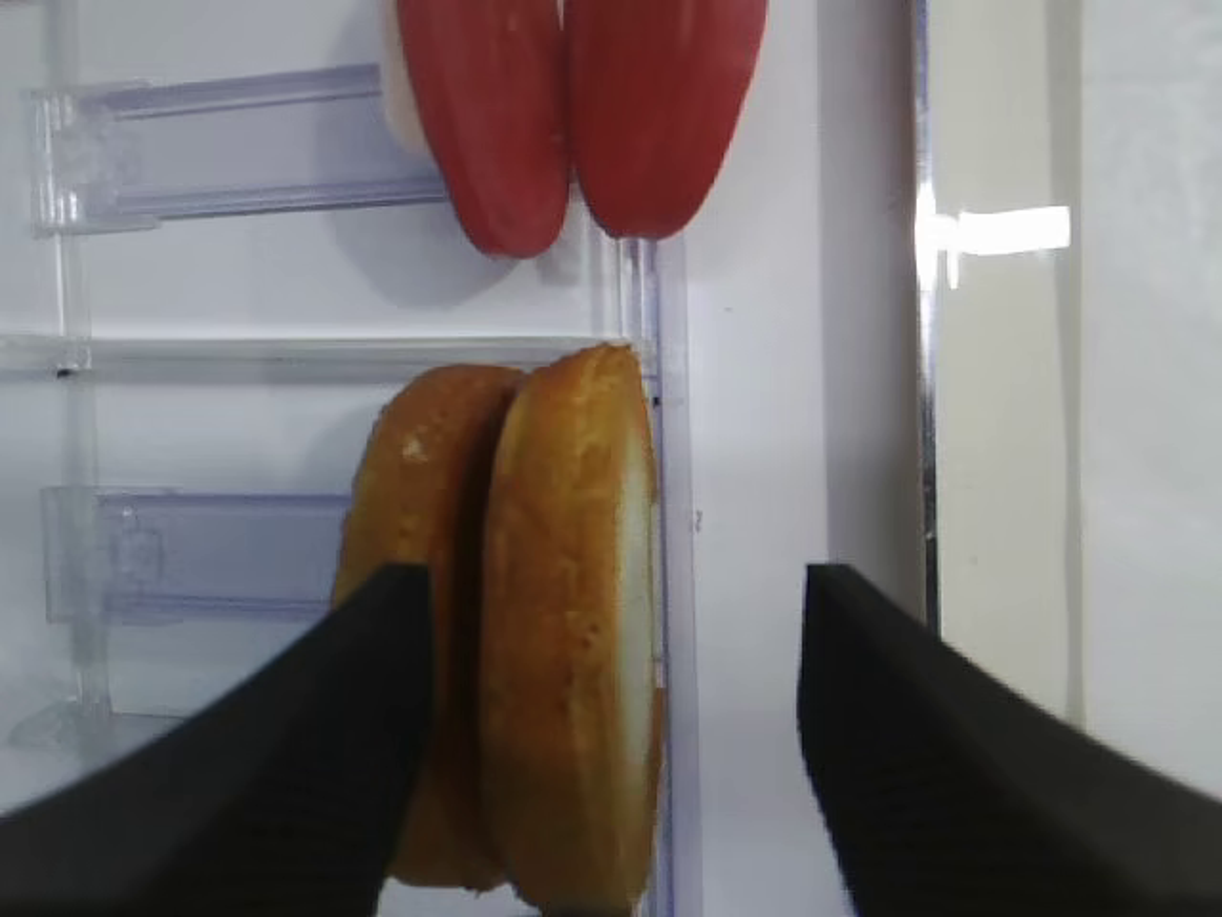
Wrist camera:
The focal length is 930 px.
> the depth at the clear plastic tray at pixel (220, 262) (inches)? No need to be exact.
10
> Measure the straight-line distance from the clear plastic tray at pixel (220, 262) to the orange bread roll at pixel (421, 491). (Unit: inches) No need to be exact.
6
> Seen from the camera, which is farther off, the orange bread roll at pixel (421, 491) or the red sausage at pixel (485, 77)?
red sausage
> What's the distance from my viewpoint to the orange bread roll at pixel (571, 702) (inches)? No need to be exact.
5
